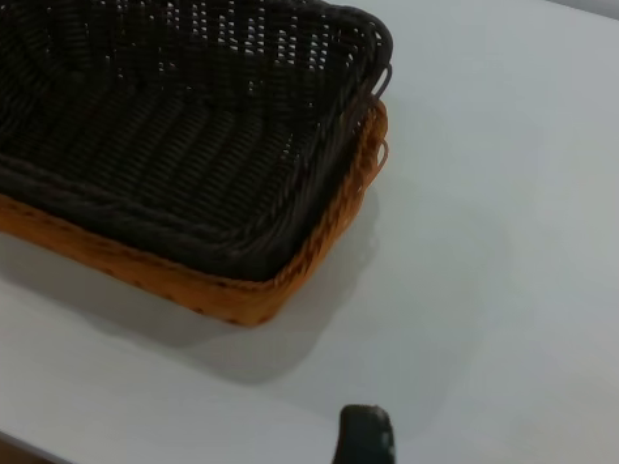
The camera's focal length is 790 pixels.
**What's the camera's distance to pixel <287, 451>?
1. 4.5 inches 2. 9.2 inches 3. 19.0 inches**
3. 19.0 inches

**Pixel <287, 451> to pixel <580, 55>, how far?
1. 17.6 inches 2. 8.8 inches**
1. 17.6 inches

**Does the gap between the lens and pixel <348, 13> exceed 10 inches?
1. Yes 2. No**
1. Yes

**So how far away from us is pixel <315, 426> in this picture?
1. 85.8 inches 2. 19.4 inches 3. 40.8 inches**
2. 19.4 inches

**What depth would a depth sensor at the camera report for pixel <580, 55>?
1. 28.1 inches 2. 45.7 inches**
1. 28.1 inches

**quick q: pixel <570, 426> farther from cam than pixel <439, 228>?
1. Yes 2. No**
2. No

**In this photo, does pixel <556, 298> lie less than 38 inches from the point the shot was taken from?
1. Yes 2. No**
1. Yes

